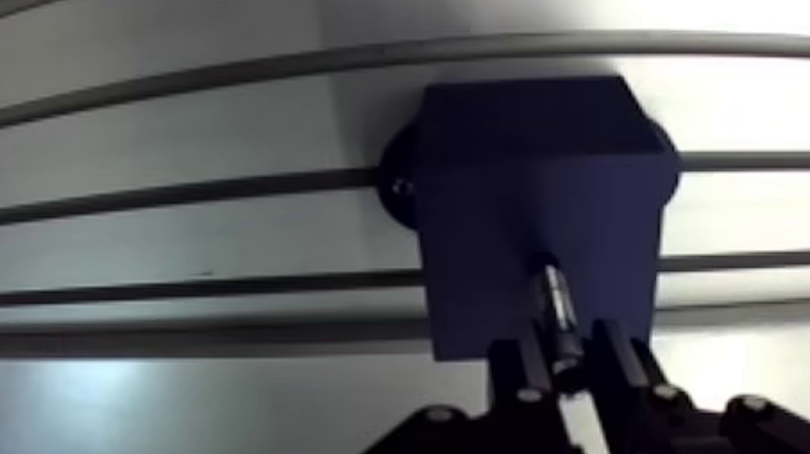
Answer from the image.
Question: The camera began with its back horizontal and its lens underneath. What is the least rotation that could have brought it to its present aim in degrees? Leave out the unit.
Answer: 29

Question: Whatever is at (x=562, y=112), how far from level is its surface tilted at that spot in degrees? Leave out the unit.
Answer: 87

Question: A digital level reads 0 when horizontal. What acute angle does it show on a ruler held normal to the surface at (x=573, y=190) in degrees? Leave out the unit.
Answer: 88

